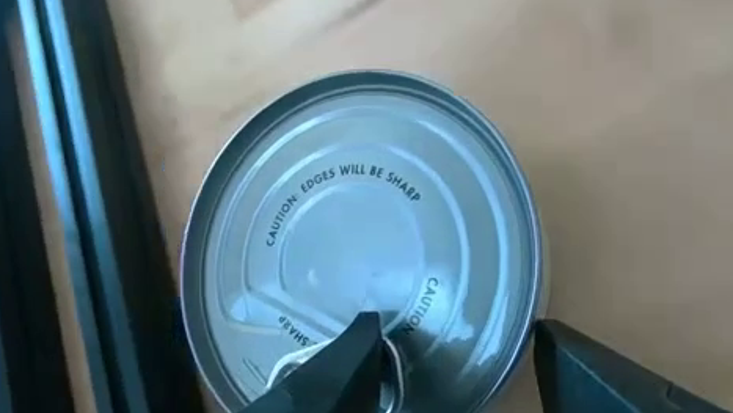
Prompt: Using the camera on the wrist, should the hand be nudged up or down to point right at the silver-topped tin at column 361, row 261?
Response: It's up.

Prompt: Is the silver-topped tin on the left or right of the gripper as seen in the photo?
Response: The answer is left.

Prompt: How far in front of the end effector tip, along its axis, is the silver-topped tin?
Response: That'd be 1.0 cm.

